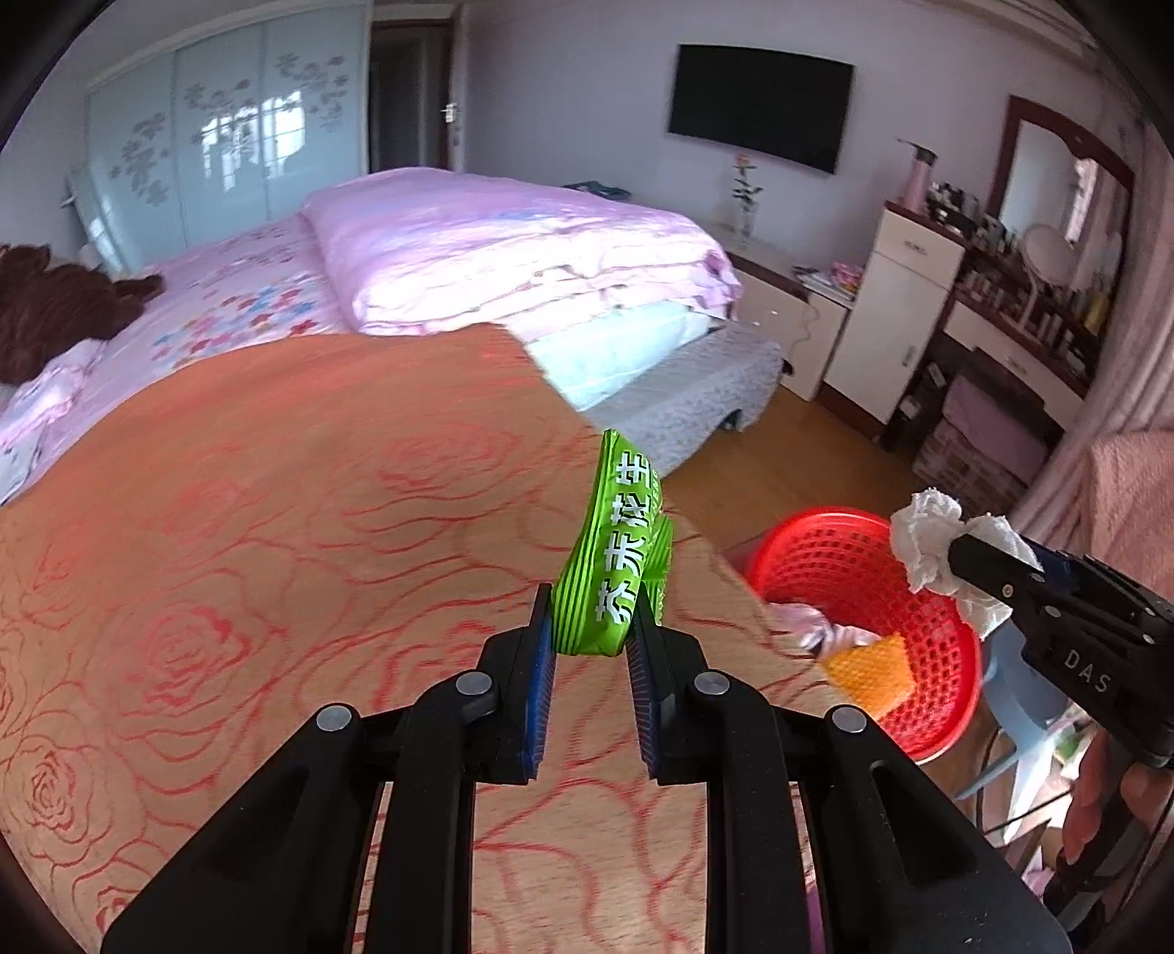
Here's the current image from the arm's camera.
**Question:** Of the green snack wrapper at pixel 596,588 and the orange rose-patterned cloth, which lies nearer to the camera?
**Answer:** The green snack wrapper

**Question:** Give me the width of the green snack wrapper at pixel 596,588, please. Round it.
**Answer:** 2 centimeters

**Question:** If you measured straight from the orange rose-patterned cloth at pixel 299,525 to the green snack wrapper at pixel 596,588 with a ruler, what would you get? Round it.
**Answer:** 18 centimeters

